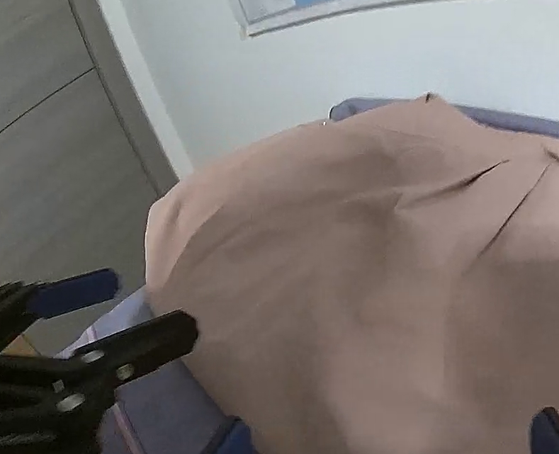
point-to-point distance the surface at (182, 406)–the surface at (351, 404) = 11 centimeters
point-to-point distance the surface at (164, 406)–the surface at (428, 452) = 16 centimeters
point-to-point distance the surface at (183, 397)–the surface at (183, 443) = 3 centimeters
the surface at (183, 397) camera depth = 22 centimeters
